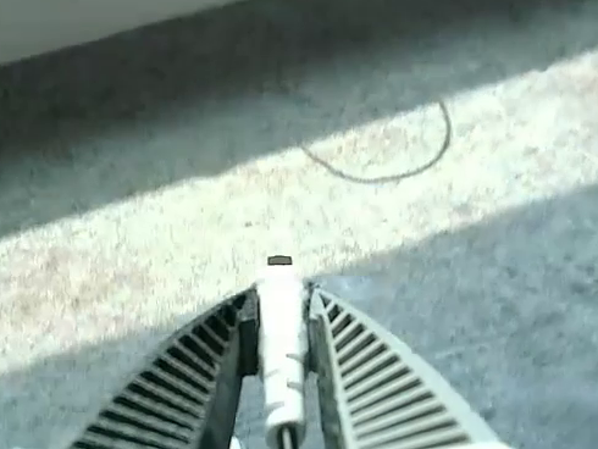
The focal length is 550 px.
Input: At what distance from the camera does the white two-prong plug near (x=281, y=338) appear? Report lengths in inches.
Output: 4.9in
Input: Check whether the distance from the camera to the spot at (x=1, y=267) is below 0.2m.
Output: no
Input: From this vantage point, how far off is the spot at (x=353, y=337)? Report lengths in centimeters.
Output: 11.1cm
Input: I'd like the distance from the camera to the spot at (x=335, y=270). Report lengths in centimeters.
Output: 31.4cm
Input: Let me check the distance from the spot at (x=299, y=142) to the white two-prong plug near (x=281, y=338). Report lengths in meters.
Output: 0.266m
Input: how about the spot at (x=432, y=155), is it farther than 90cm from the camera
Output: no
